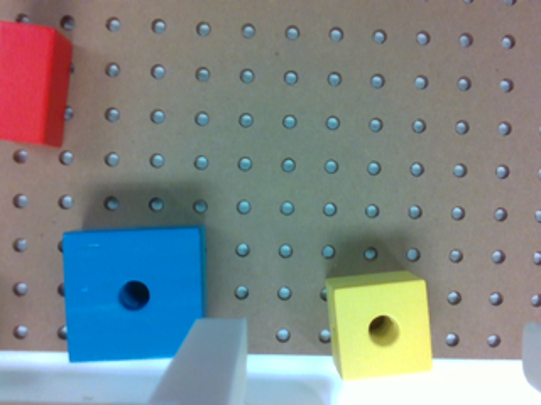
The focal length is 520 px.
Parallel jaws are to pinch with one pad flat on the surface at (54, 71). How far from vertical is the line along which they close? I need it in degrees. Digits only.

88

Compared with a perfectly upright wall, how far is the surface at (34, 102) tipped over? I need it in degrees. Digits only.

88

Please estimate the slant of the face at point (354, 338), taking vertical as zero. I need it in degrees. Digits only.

89

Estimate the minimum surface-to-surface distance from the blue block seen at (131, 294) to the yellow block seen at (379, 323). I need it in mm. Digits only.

65

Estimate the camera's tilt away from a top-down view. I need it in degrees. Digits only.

3

